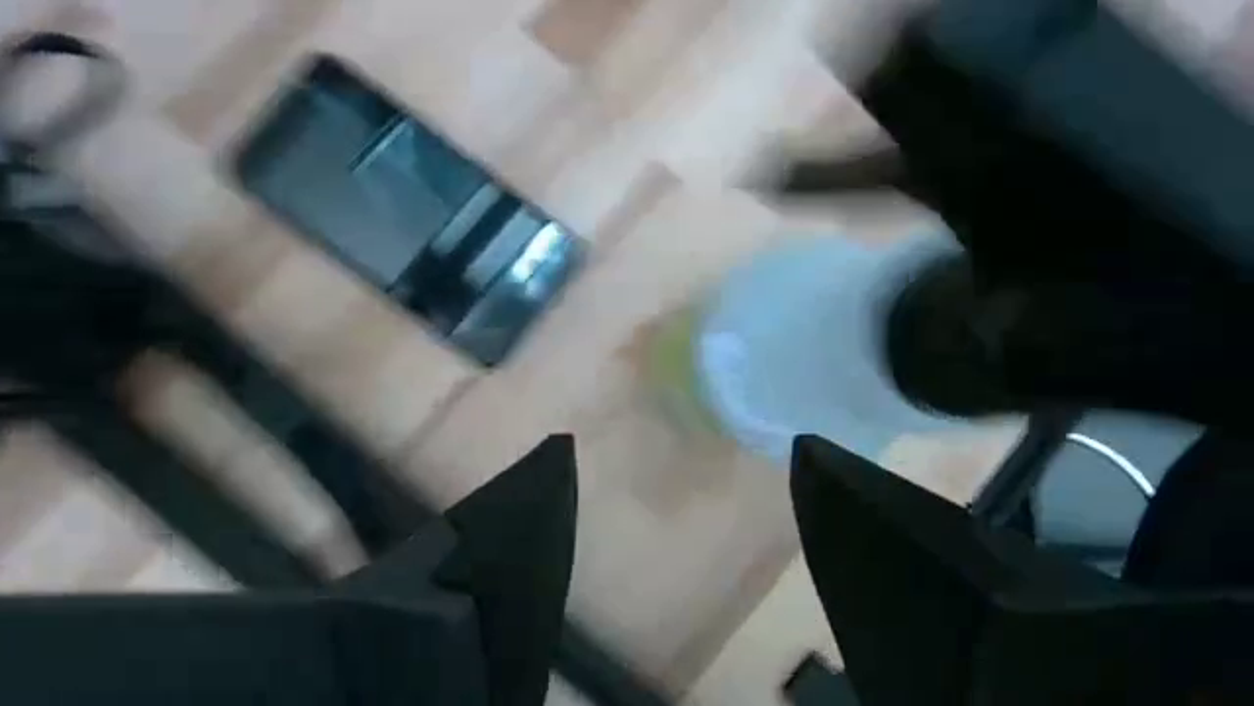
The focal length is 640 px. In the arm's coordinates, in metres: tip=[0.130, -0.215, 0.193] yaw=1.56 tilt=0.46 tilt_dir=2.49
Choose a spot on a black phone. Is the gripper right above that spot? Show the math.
Black phone: pixel (406, 212)
Spot straight below the gripper: (529, 401)
Gap right in the picture ≈ -0.060 m
Gap up in the picture ≈ 0.091 m
Picture right, in the arm's axes = (cos(yaw), sin(yaw)) = (cos(1.56), sin(1.56)) = (0.011, 1.000)
Picture up, in the arm's axes = (-sin(yaw), cos(yaw)) = (-1.000, 0.011)
Move = gap right × picture right + gap up × picture up = -0.060 × (0.011, 1.000) + 0.091 × (-1.000, 0.011) = (-0.092, -0.059) m
Target = tip + move = (0.130, -0.215) + (-0.092, -0.059) = (0.038, -0.274) m
Distance to move = √((-0.092)² + (-0.059)²) = 0.109 m
Lined up (within 0.02 m)? 0.109 ≥ 0.02, so no
